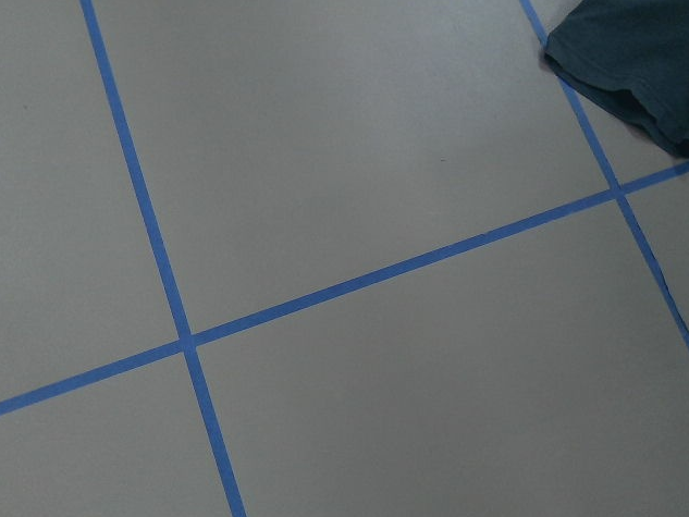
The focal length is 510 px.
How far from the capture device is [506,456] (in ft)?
1.328

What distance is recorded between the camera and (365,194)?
444mm

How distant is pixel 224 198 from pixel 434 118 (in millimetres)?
203

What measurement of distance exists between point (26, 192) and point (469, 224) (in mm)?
378

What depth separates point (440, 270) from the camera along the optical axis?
43.4cm

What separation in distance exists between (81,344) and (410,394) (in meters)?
0.266

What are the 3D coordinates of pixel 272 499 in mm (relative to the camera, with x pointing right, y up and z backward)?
(-55, -184, -387)

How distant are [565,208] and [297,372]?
0.908ft

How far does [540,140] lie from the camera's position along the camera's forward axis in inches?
18.40

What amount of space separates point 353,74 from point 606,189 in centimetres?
25.5

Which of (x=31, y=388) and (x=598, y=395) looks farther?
(x=598, y=395)

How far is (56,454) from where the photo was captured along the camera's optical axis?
15.07 inches

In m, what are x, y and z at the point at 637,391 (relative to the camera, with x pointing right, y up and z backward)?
(0.246, -0.112, -0.423)

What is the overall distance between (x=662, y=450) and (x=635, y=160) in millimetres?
256

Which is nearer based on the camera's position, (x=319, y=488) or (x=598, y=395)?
(x=319, y=488)

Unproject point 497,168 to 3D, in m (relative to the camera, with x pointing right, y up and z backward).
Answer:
(0.139, 0.082, -0.458)

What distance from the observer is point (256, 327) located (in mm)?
413

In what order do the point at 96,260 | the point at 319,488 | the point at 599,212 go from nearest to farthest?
1. the point at 319,488
2. the point at 96,260
3. the point at 599,212

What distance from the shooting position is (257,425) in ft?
1.304

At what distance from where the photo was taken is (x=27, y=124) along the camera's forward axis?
0.437m

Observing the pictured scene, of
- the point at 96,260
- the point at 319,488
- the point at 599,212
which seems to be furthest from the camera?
the point at 599,212

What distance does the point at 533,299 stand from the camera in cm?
43.4

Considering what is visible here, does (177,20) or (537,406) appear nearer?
(537,406)
